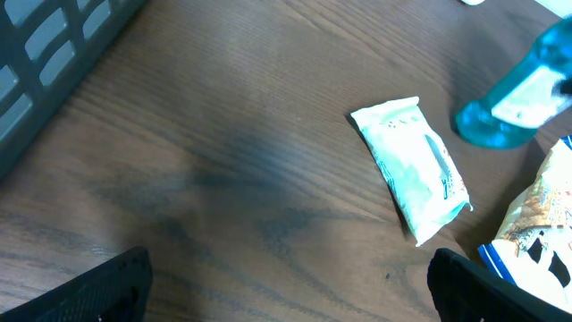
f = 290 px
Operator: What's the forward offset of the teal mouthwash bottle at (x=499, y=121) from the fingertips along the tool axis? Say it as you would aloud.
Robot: eight inches
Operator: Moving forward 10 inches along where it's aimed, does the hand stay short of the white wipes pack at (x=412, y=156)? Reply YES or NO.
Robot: NO
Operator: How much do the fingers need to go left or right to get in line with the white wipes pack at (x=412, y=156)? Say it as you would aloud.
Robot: right four inches
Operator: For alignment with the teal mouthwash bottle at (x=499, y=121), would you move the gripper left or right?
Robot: right
